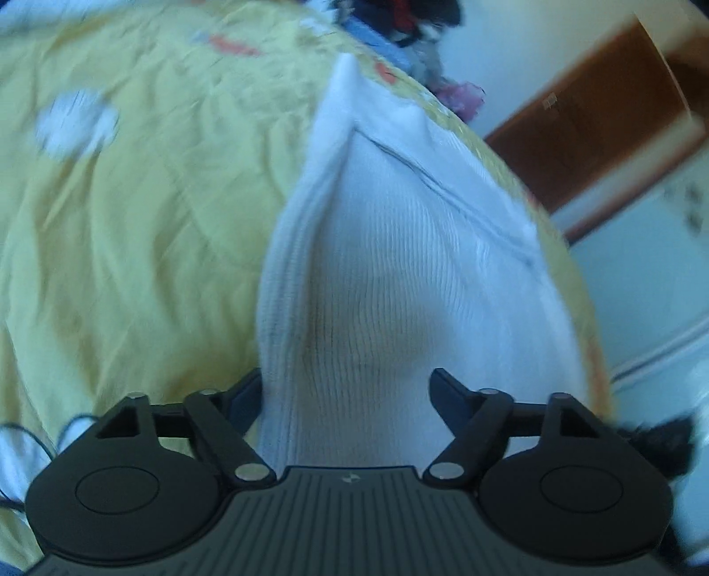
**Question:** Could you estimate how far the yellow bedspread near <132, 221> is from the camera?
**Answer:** 14.1 centimeters

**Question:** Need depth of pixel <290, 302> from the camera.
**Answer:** 15.9 centimeters

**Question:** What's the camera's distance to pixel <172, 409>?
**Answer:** 8.7 centimeters

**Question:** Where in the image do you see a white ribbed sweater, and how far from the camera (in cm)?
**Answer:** <399, 265>, 25.1 centimeters

